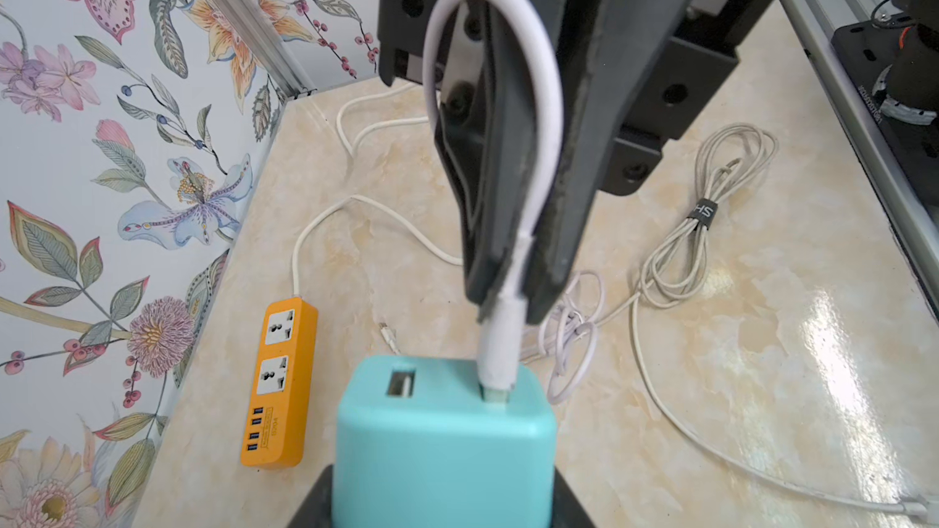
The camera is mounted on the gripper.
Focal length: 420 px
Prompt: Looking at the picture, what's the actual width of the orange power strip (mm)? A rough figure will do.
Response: ~58 millimetres

